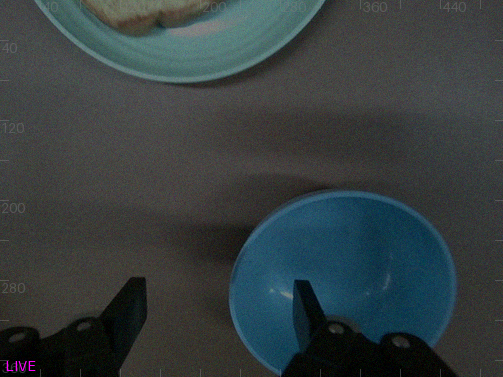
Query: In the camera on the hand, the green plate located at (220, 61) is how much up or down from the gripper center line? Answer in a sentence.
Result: Measured in the wrist cam image, the green plate located at (220, 61)'s vertical distance from the end effector's aim line is 0.133 m up.
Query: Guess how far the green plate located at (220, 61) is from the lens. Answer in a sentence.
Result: The depth at the green plate located at (220, 61) is 0.202 m.
